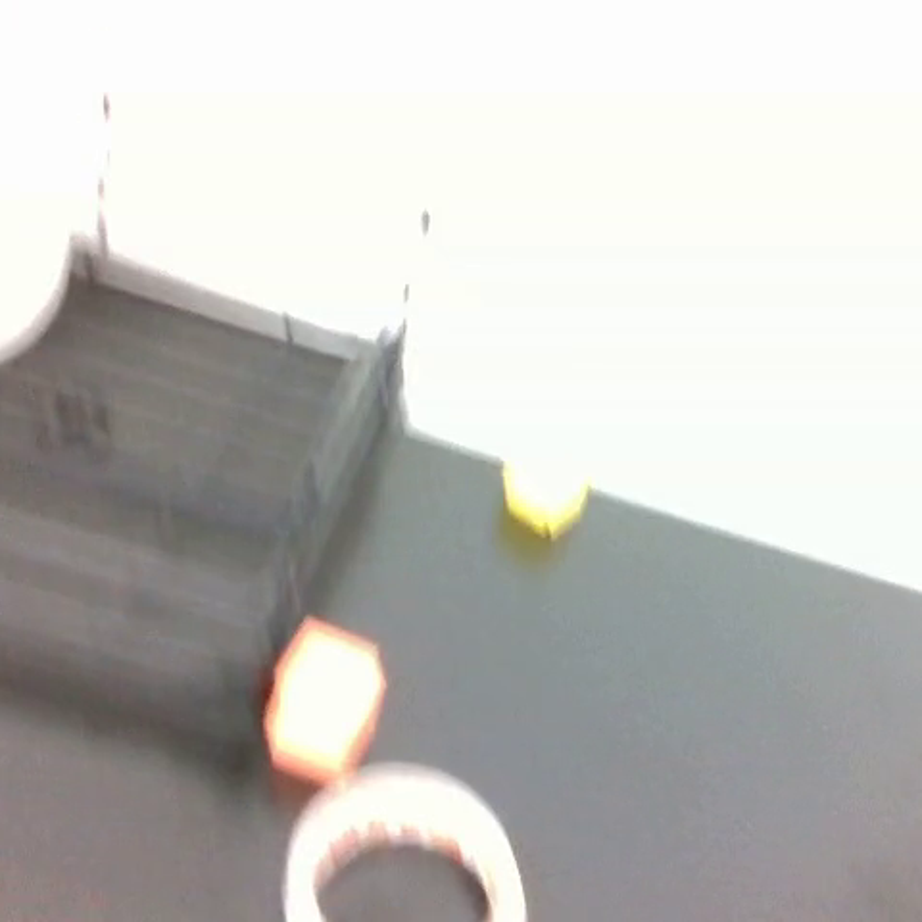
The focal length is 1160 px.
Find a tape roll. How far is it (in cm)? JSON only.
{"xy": [392, 805], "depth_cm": 51.7}
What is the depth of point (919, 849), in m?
0.61
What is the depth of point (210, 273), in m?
0.75
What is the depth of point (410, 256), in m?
0.73
